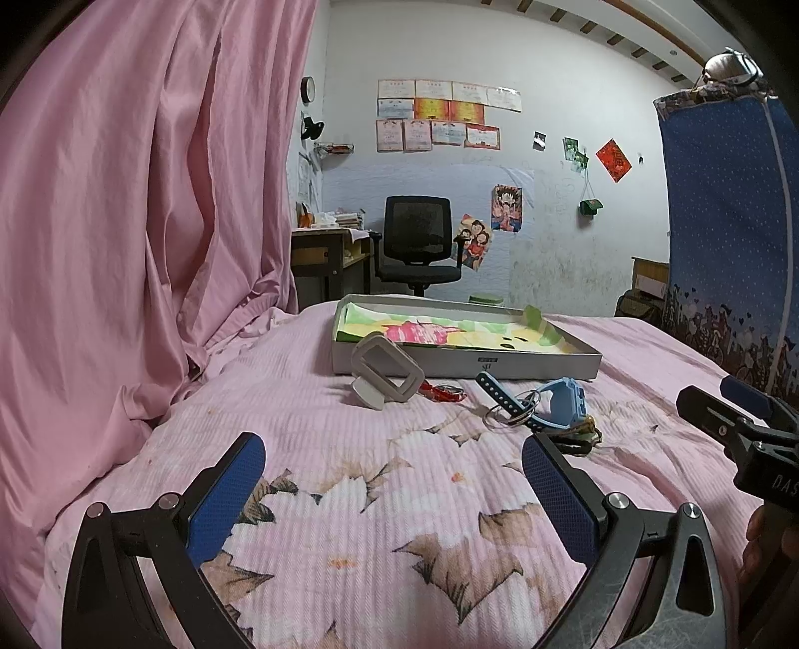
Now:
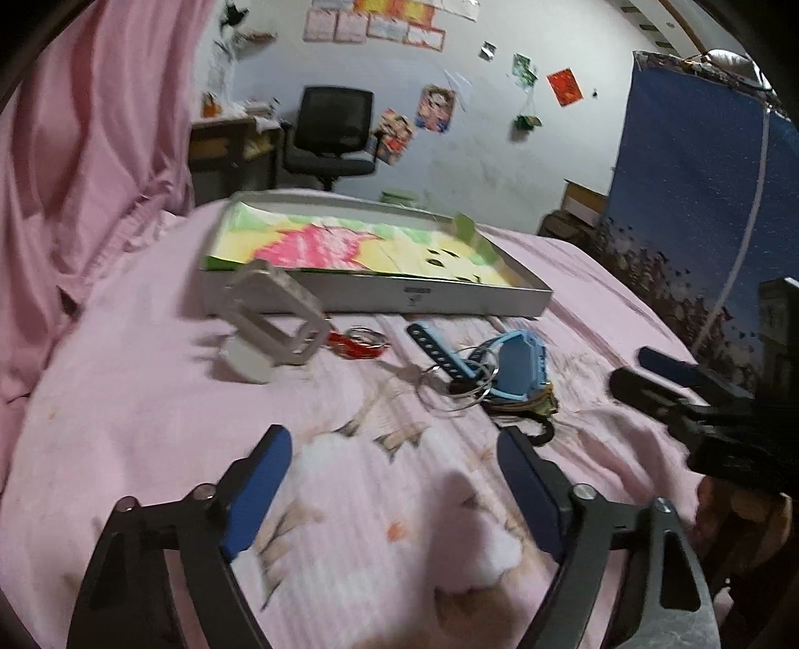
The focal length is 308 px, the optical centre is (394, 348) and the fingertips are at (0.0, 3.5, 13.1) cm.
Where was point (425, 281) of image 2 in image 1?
[493, 352]
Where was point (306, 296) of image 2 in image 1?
[408, 356]
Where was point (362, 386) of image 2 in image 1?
[444, 414]
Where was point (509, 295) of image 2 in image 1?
[563, 360]
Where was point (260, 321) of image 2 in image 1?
[378, 372]
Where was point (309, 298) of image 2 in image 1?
[410, 358]
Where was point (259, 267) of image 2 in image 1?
[378, 334]
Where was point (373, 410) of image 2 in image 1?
[450, 424]
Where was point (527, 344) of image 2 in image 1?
[568, 387]
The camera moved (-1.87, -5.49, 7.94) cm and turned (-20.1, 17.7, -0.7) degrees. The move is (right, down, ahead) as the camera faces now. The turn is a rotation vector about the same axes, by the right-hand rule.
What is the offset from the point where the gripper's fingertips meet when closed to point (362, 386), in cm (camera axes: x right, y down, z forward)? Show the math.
Same point in image 1: (444, 414)
Lens distortion: small
Corrected for the turn = (444, 414) rotated by (20.1, -17.7, 0.7) degrees = (347, 304)
Disparity in y = 304 - 386 = -82 px
Pixels from centre = 304 - 348 = -44 px
Depth = (focal length * move down - pixels from centre * move ahead) / disparity = (308 * (-5.49) - (-44) * 7.94) / (-82) = (-1690.92 - (-349.36)) / (-82) = -1341.56 / (-82) = 16.4 cm
Right of the camera = (x - centre x) * depth / focal length = (362 - 394) * 16.4 / 308 = -1.7 cm
Down from the camera = (y - centre y) * depth / focal length = (386 - 348) * 16.4 / 308 = 2.0 cm
Offset = (right, down, depth) - fingertips = (-1.7, 2.0, 16.4) - (0.0, 3.5, 13.1) = (-1.7, -1.5, 3.3) cm
Would the fingertips close on that exact spot? no
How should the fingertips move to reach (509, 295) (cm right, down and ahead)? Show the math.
Same point in image 1: (563, 360)
Lens distortion: too large to triangulate
Depth ≈ 28.3 cm
Right of the camera ≈ 11.1 cm
Down from the camera ≈ -5.2 cm
Offset = (right, down, depth) - fingertips = (11.1, -5.2, 28.3) - (0.0, 3.5, 13.1) = (11.1, -8.7, 15.2) cm
Would the fingertips close on that exact spot? no
